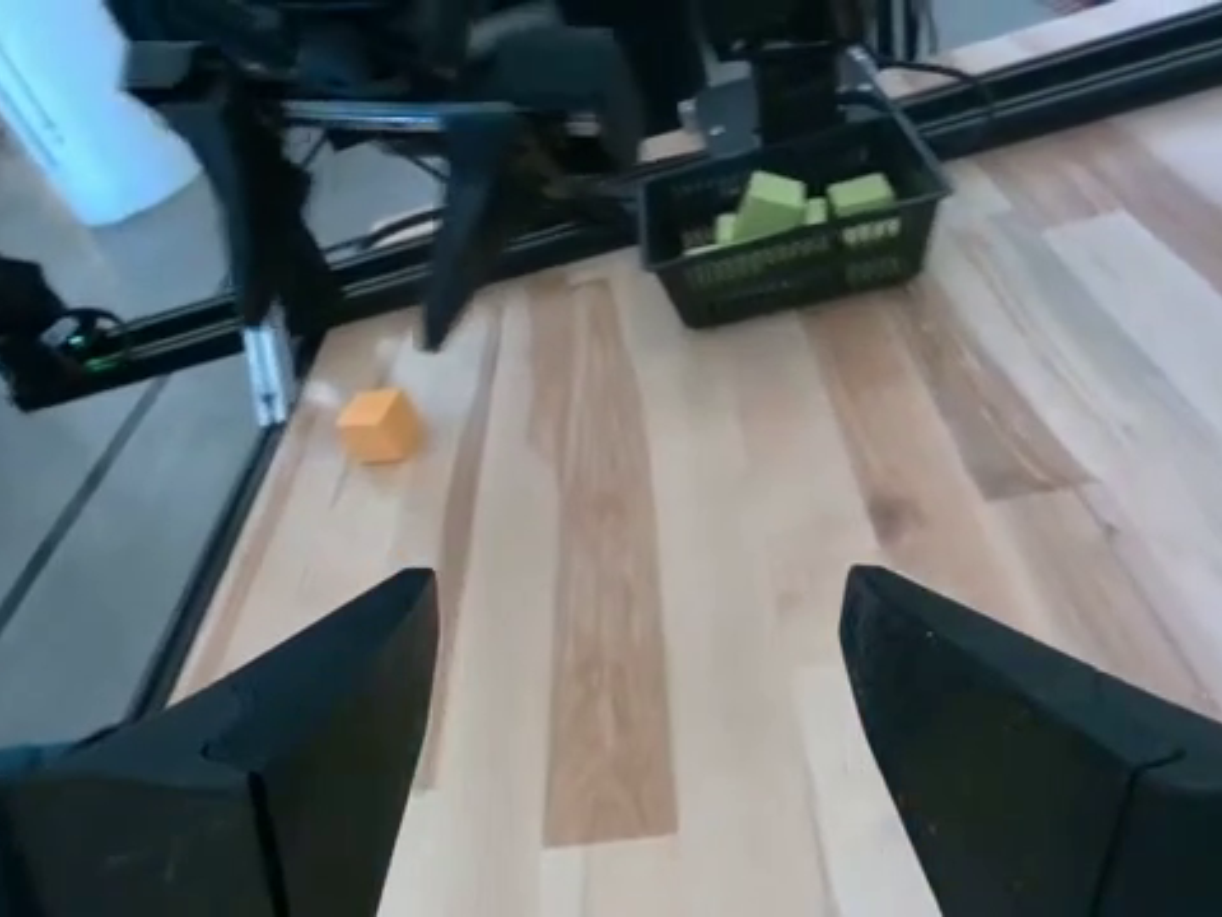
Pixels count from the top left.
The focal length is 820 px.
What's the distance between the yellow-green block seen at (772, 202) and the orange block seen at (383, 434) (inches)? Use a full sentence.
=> The actual distance between the yellow-green block seen at (772, 202) and the orange block seen at (383, 434) is close to 9.8in.
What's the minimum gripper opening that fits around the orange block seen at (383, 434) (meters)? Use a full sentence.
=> The estimated width of the orange block seen at (383, 434) is 0.044m.
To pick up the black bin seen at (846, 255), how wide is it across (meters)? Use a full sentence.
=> Width-wise, the black bin seen at (846, 255) comes in at 0.154m.
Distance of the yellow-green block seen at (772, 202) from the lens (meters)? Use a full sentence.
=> The yellow-green block seen at (772, 202) is at a depth of 0.453m.
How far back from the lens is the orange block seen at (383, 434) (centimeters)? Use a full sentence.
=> Along the camera's viewing axis, the orange block seen at (383, 434) is 44.5cm out.
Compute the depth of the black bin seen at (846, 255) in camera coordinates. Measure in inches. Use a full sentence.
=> Seen from the camera, the black bin seen at (846, 255) lies at a depth of 16.7in.
